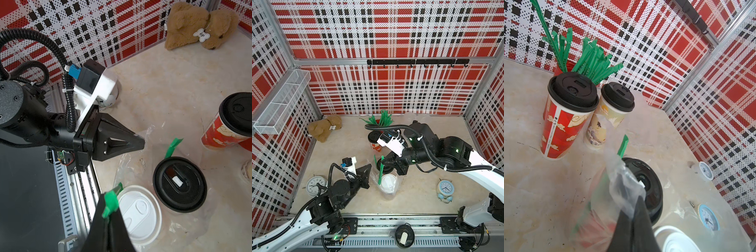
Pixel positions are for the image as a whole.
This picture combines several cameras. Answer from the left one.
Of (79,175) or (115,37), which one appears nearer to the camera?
(79,175)

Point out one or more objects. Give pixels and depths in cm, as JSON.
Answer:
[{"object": "straw", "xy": [111, 200], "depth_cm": 8.5}]

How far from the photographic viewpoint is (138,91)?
570 mm

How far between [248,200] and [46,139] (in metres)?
0.500

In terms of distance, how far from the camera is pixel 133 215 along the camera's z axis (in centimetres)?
25.5

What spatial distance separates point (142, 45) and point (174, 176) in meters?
0.623

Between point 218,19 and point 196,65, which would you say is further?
point 196,65

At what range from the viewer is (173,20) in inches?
20.78

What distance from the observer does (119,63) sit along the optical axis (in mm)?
639

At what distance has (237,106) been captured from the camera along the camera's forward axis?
0.314 m

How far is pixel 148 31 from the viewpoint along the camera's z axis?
65.8cm

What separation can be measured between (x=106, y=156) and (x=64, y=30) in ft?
1.569

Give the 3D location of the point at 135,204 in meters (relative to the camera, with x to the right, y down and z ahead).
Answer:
(0.015, 0.131, 0.260)

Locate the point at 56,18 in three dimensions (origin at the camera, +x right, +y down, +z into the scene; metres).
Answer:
(-0.233, -0.337, 0.438)

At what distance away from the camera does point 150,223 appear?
0.251m

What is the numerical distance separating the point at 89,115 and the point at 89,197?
0.308 meters

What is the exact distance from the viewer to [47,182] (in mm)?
463

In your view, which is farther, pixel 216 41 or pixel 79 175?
pixel 216 41
